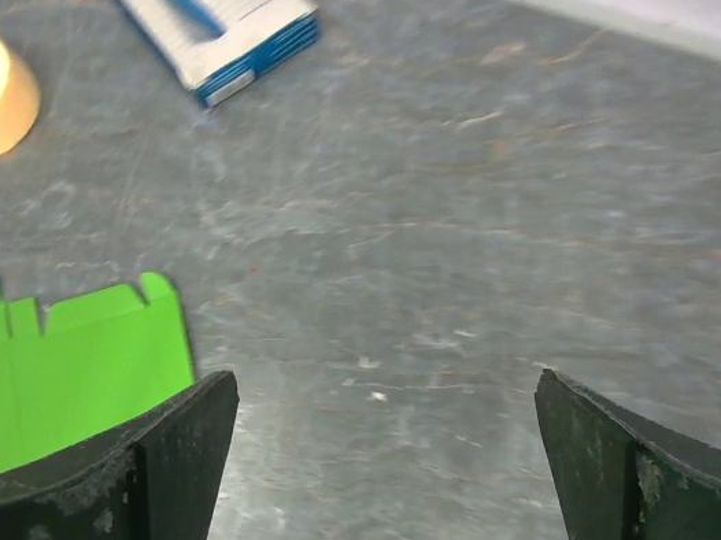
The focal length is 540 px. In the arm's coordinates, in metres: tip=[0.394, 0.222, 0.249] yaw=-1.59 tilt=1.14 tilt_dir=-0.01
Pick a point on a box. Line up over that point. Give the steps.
Box: pixel (267, 25)
Spot straight below the gripper: (390, 431)
Error right in the picture: about -0.089 m
Error up in the picture: about 0.297 m
Picture right, in the arm's axes = (cos(yaw), sin(yaw)) = (cos(-1.59), sin(-1.59)) = (-0.019, -1.000)
Picture up, in the arm's axes = (-sin(yaw), cos(yaw)) = (1.000, -0.019)
Move = error right * picture right + error up * picture up = -0.089 * (-0.019, -1.000) + 0.297 * (1.000, -0.019) = (0.299, 0.083) m
Goal = tip + move = (0.394, 0.222) + (0.299, 0.083) = (0.693, 0.305) m
Length of the move = sqrt(0.299^2 + 0.083^2) = 0.310 m
Lined up already (within 0.02 m)? 0.310 >= 0.02, so no
